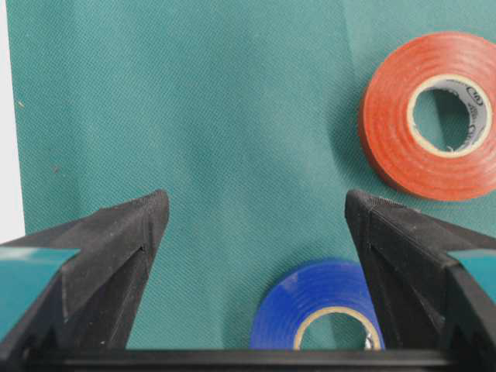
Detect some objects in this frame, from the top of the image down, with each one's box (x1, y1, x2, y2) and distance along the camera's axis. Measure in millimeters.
- red tape roll: [359, 33, 496, 201]; 215 mm
- blue tape roll: [250, 260, 384, 350]; 214 mm

